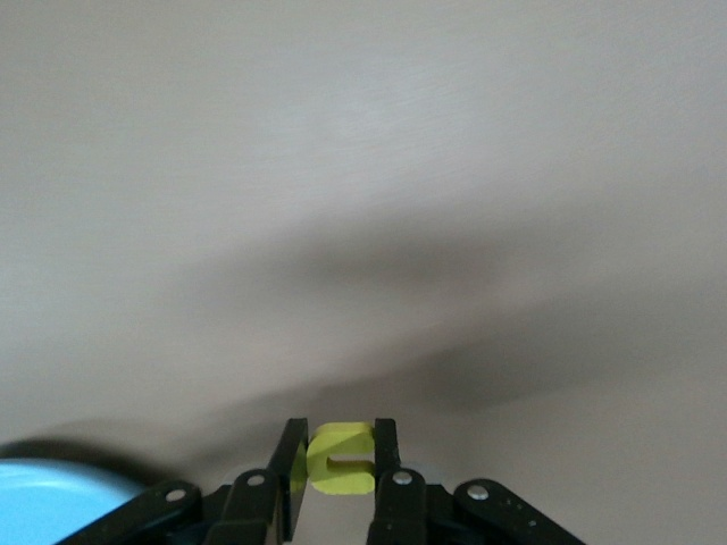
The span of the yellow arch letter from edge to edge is 0.021 m.
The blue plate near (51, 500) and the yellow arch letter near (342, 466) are 0.152 m apart.
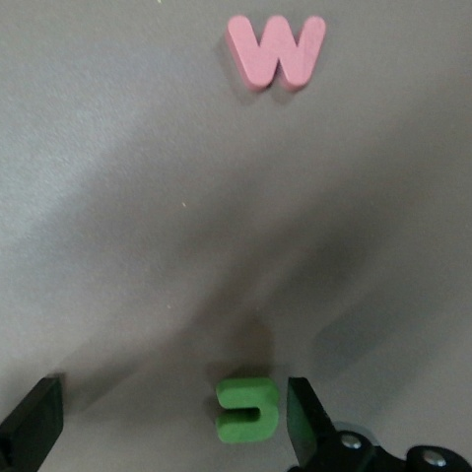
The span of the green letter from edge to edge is 0.023 m.
